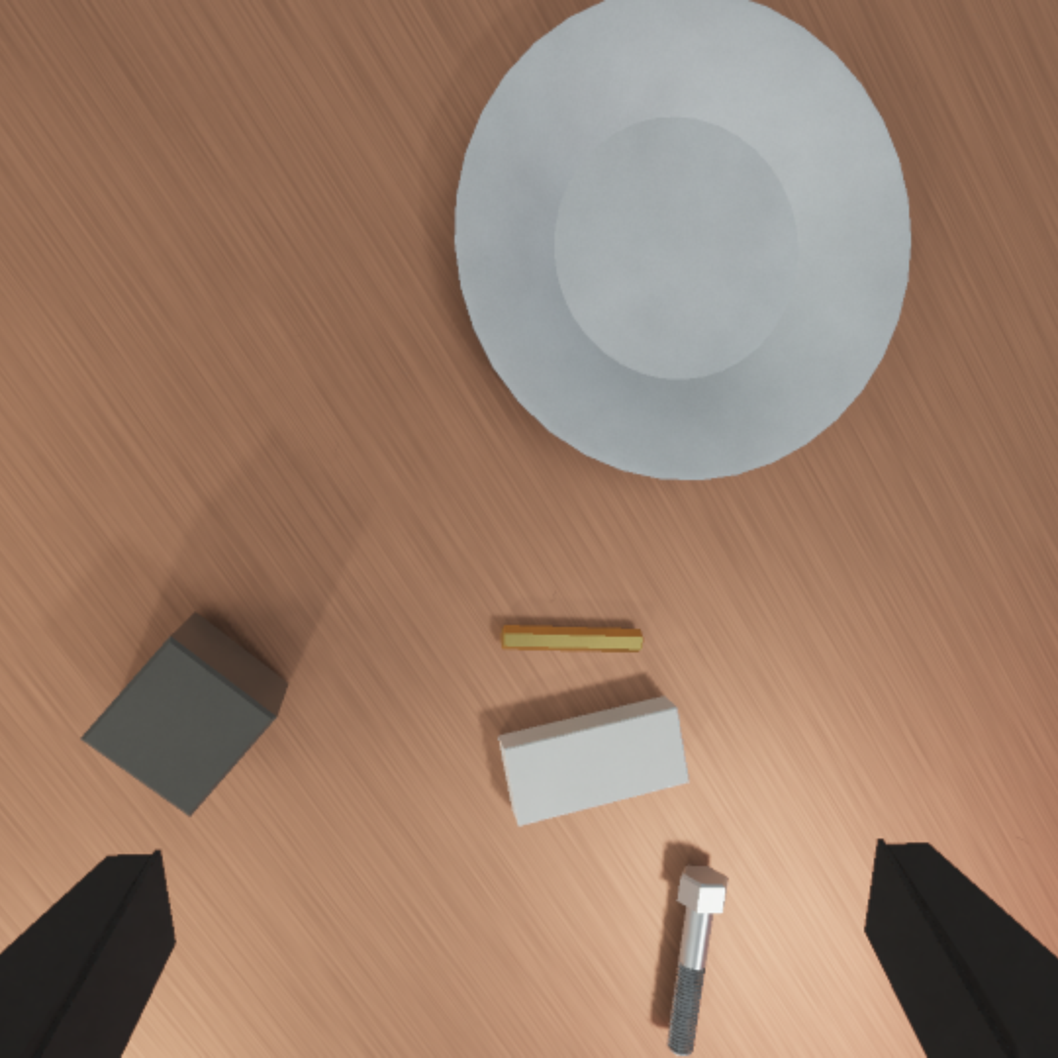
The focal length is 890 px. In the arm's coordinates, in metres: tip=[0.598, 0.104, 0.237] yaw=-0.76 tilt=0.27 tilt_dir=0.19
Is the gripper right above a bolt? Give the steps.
Bolt: pixel (694, 949)
Where the gripper would land: (430, 606)
Offset right in the picture: about 0.089 m
Offset up in the picture: about -0.123 m
Picture right, in the arm's axes = (cos(yaw), sin(yaw)) = (cos(-0.76), sin(-0.76)) = (0.725, -0.689)
Picture up, in the arm's axes = (-sin(yaw), cos(yaw)) = (0.689, 0.725)
Move = offset right * picture right + offset up * picture up = 0.089 * (0.725, -0.689) + (-0.123) * (0.689, 0.725) = (-0.020, -0.150) m
Target = tip + move = (0.598, 0.104) + (-0.020, -0.150) = (0.578, -0.046) m
Length of the move = sqrt((-0.020)^2 + (-0.150)^2) = 0.151 m
Lined up (within 0.02 m)? 0.151 >= 0.02, so no
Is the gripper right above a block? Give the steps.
Block: pixel (594, 759)
Where the gripper would land: (430, 606)
Offset right in the picture: about 0.052 m
Offset up in the picture: about -0.051 m
Picture right, in the arm's axes = (cos(yaw), sin(yaw)) = (cos(-0.76), sin(-0.76)) = (0.725, -0.689)
Picture up, in the arm's axes = (-sin(yaw), cos(yaw)) = (0.689, 0.725)
Move = offset right * picture right + offset up * picture up = 0.052 * (0.725, -0.689) + (-0.051) * (0.689, 0.725) = (0.003, -0.073) m
Target = tip + move = (0.598, 0.104) + (0.003, -0.073) = (0.601, 0.031) m
Length of the move = sqrt(0.003^2 + (-0.073)^2) = 0.073 m
Lined up (within 0.02 m)? 0.073 >= 0.02, so no
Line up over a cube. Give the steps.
Cube: pixel (189, 714)
Where the gripper would land: (430, 606)
Offset right in the picture: about -0.069 m
Offset up in the picture: about -0.020 m
Picture right, in the arm's axes = (cos(yaw), sin(yaw)) = (cos(-0.76), sin(-0.76)) = (0.725, -0.689)
Picture up, in the arm's axes = (-sin(yaw), cos(yaw)) = (0.689, 0.725)
Move = offset right * picture right + offset up * picture up = -0.069 * (0.725, -0.689) + (-0.020) * (0.689, 0.725) = (-0.064, 0.033) m
Target = tip + move = (0.598, 0.104) + (-0.064, 0.033) = (0.534, 0.137) m
Length of the move = sqrt((-0.064)^2 + 0.033^2) = 0.072 m
Lined up already (within 0.02 m)? 0.072 >= 0.02, so no
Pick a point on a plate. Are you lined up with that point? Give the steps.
Plate: pixel (682, 236)
Where the gripper would land: (430, 606)
Offset right in the picture: about 0.085 m
Offset up in the picture: about 0.121 m
Picture right, in the arm's axes = (cos(yaw), sin(yaw)) = (cos(-0.76), sin(-0.76)) = (0.725, -0.689)
Picture up, in the arm's axes = (-sin(yaw), cos(yaw)) = (0.689, 0.725)
Move = offset right * picture right + offset up * picture up = 0.085 * (0.725, -0.689) + 0.121 * (0.689, 0.725) = (0.145, 0.029) m
Target = tip + move = (0.598, 0.104) + (0.145, 0.029) = (0.743, 0.133) m
Length of the move = sqrt(0.145^2 + 0.029^2) = 0.148 m
Lined up (within 0.02 m)? 0.148 >= 0.02, so no
